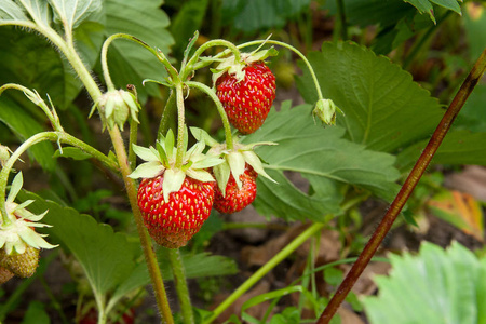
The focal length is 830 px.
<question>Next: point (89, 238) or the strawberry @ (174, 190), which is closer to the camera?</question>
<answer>the strawberry @ (174, 190)</answer>
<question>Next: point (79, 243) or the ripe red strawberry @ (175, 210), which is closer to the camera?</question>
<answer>the ripe red strawberry @ (175, 210)</answer>
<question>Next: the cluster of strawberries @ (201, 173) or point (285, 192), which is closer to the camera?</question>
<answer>the cluster of strawberries @ (201, 173)</answer>
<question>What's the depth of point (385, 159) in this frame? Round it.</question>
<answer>around 32 centimetres</answer>
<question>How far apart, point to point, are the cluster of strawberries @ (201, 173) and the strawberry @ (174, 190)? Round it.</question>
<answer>around 1 centimetre</answer>
